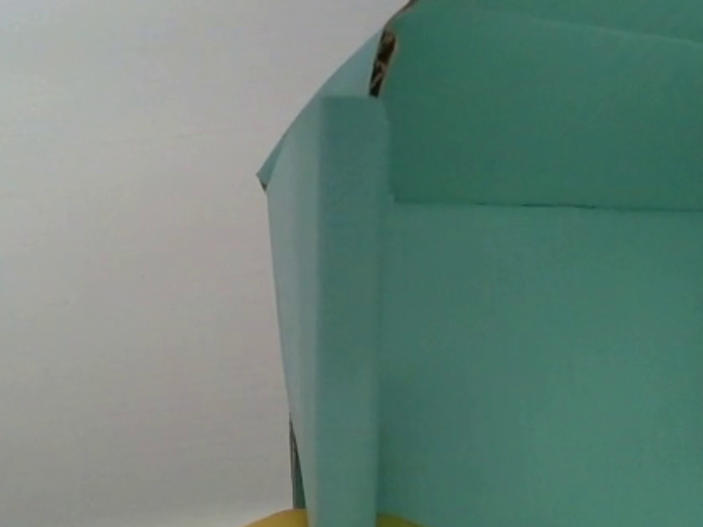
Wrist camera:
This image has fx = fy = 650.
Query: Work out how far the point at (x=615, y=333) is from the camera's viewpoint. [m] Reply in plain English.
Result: The point at (x=615, y=333) sits about 0.139 meters away.
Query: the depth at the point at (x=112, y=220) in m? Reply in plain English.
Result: About 0.243 meters from the camera.
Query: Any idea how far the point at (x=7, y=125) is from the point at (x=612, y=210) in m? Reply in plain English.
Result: That's roughly 0.227 meters.
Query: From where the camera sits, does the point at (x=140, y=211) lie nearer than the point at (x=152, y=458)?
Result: nope
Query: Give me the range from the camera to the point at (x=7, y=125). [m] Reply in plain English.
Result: 0.257 meters or so.
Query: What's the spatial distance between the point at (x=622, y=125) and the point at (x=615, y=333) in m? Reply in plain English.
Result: Straight line: 0.044 meters.
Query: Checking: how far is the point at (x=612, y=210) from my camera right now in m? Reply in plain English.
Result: The depth is 0.144 meters.
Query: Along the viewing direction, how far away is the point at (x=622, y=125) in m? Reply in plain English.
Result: Roughly 0.124 meters from the viewpoint.
